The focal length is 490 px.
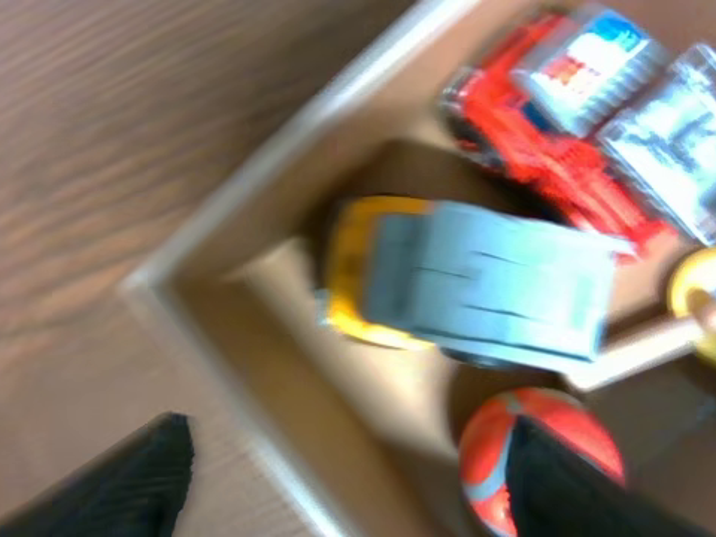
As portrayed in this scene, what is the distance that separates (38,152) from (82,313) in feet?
0.280

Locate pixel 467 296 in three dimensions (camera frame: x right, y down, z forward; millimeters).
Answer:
(34, 9, 152)

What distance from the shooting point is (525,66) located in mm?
162

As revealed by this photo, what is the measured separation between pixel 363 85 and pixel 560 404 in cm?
14.5

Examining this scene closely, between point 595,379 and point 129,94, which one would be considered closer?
point 595,379

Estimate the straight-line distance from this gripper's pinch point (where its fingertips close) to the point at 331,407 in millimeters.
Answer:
110

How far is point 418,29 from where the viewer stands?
0.423 feet

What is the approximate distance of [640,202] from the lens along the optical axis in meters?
0.158

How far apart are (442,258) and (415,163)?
0.296 ft

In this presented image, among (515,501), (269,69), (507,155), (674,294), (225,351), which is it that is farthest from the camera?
(269,69)

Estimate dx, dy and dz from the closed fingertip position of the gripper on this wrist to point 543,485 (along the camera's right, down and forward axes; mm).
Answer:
(31, -3, -25)

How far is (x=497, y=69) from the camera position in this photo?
17.8 centimetres

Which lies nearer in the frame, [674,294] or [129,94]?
[674,294]

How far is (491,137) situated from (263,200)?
91mm

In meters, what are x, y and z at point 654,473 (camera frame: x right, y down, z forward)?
(0.130, 0.090, 0.215)

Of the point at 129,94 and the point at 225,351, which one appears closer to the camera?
the point at 225,351

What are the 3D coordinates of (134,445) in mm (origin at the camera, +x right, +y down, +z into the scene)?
(-37, 29, 78)

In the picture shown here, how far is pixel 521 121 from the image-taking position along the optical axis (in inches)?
6.85

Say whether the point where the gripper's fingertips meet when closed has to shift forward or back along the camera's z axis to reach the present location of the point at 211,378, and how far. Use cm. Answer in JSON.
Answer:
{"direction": "forward", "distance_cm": 3.6}

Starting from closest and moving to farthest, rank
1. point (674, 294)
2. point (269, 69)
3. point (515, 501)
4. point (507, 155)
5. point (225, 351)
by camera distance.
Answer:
point (515, 501)
point (225, 351)
point (507, 155)
point (674, 294)
point (269, 69)

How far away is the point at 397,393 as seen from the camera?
225 millimetres

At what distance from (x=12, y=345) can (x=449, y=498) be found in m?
0.227

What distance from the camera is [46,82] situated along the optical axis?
0.788 ft

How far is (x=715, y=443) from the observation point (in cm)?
21.0

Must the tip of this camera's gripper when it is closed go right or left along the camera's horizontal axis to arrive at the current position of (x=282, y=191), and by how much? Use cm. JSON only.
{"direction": "left", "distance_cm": 2.1}

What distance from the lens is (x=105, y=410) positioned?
0.767 ft

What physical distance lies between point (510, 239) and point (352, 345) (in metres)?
0.100
